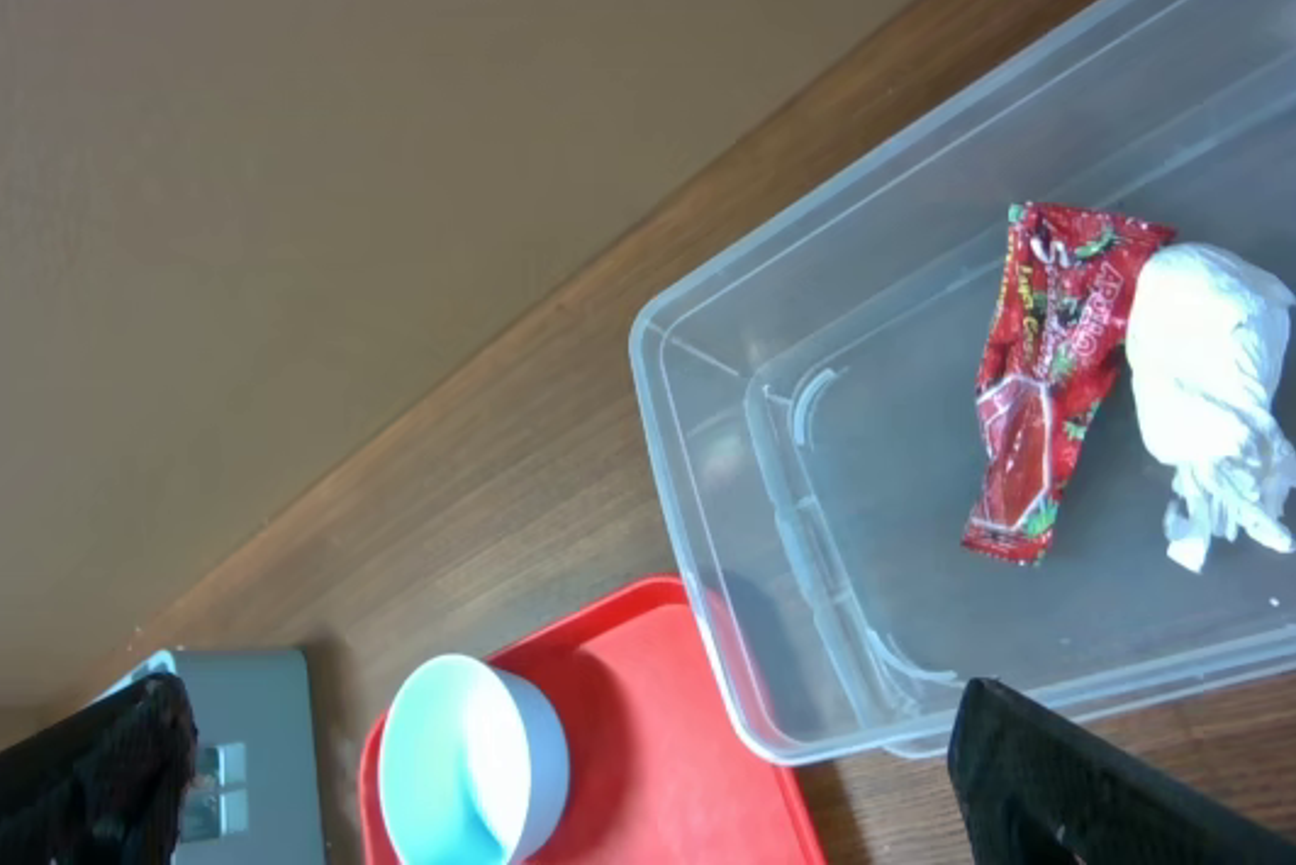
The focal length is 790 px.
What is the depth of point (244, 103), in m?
0.356
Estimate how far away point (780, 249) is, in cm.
30.5
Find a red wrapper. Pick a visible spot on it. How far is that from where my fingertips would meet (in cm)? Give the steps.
Where the fingertips would meet: at (570, 715), depth ≈ 9.5 cm
Red wrapper: at (1080, 252), depth ≈ 29.5 cm
Forward = object depth - fingertip depth = 29.5 - 9.5 = 20.0 cm
Right of the fingertips ≈ 19.1 cm
Down from the fingertips ≈ -10.0 cm
Total distance = √(forward² + right² + down²) = √(20.0² + 19.1² + (-10.0)²) = 29.4 cm
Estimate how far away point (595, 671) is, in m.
0.427
